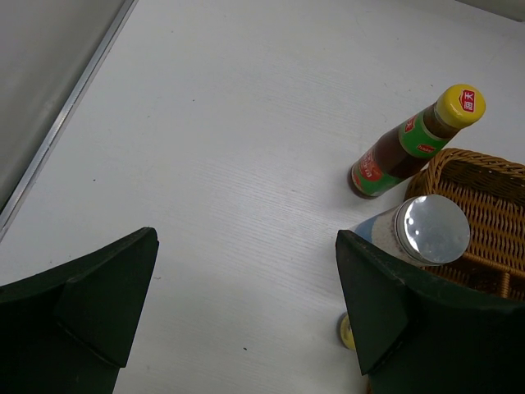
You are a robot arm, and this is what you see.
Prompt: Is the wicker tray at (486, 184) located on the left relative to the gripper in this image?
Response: No.

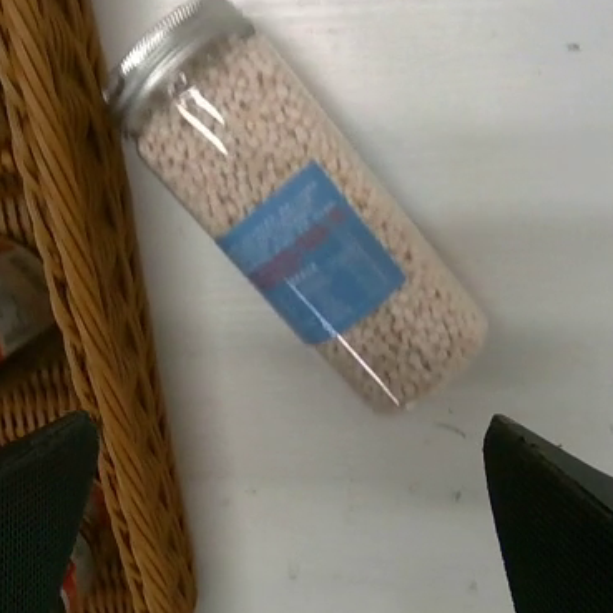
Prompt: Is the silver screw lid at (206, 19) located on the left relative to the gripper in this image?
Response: Yes.

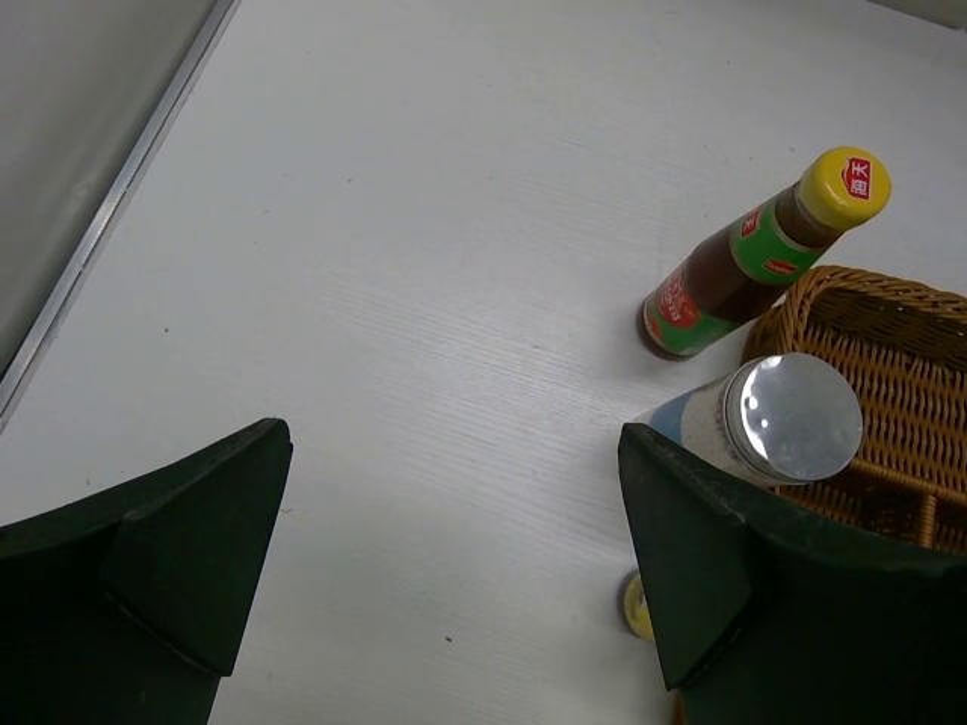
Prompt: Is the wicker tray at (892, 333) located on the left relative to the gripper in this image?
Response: No.

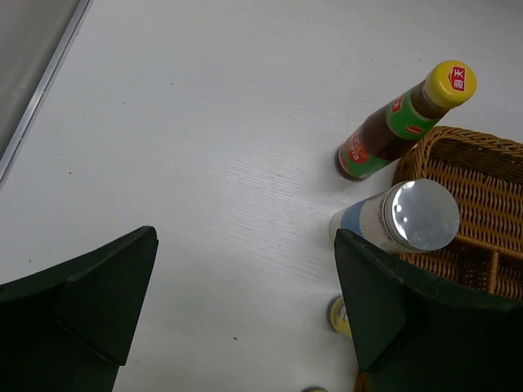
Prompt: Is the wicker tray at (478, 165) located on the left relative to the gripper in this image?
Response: No.

